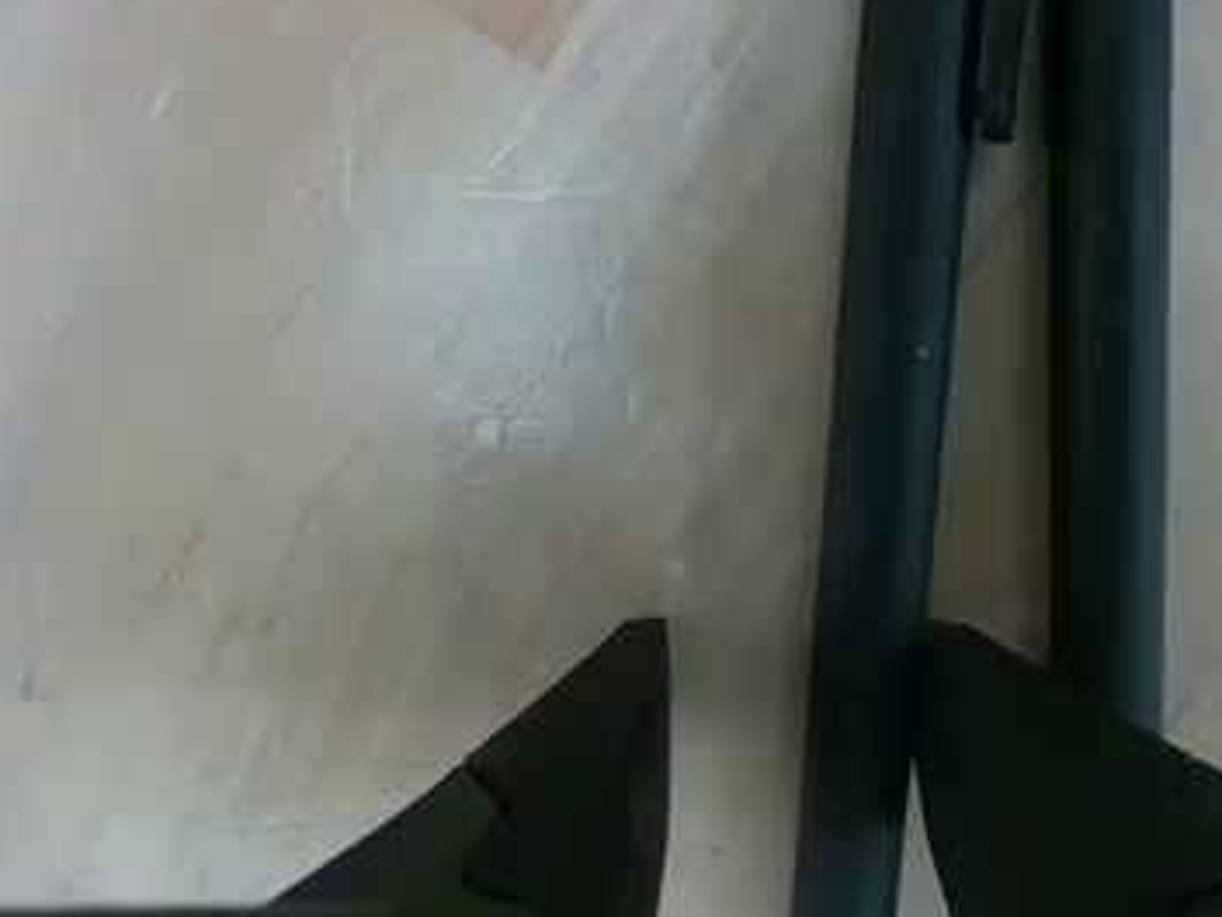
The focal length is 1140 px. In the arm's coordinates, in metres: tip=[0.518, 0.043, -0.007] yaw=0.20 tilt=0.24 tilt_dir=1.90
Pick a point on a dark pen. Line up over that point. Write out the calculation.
Dark pen: pixel (869, 390)
Going straight down, the gripper lands at: (814, 679)
Gap right in the picture ~ 0.005 m
Gap up in the picture ~ 0.028 m
Picture right, in the arm's axes = (cos(yaw), sin(yaw)) = (cos(0.20), sin(0.20)) = (0.980, 0.199)
Picture up, in the arm's axes = (-sin(yaw), cos(yaw)) = (-0.199, 0.980)
Move = gap right * picture right + gap up * picture up = 0.005 * (0.980, 0.199) + 0.028 * (-0.199, 0.980) = (-0.001, 0.028) m
Goal = tip + move = (0.518, 0.043) + (-0.001, 0.028) = (0.517, 0.071) m
Length of the move = sqrt((-0.001)**2 + 0.028**2) = 0.028 m
Lined up before moving (within 0.02 m)? 0.028 >= 0.02, so no
